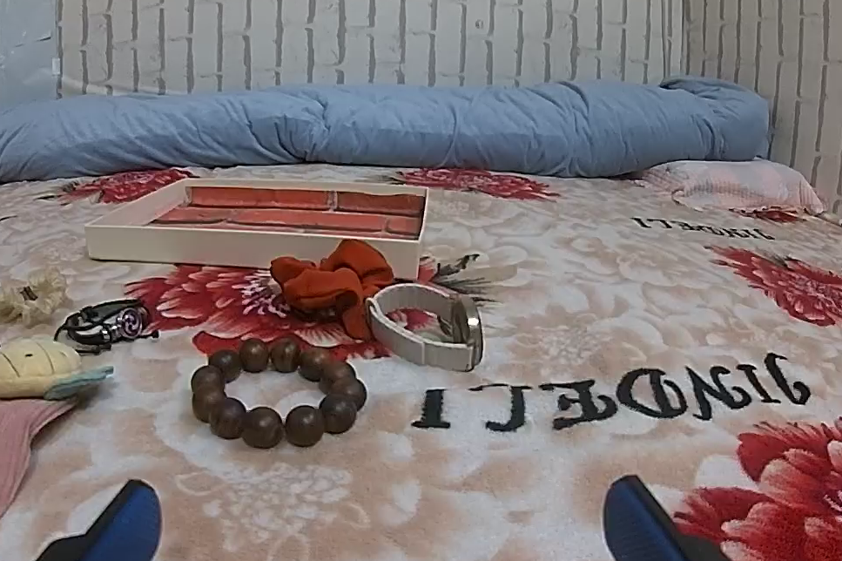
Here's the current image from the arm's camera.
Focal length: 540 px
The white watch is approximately 7.3 centimetres in width.
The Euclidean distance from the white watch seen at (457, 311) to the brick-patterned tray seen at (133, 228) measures 31.5 centimetres.
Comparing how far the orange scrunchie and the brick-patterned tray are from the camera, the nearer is the orange scrunchie.
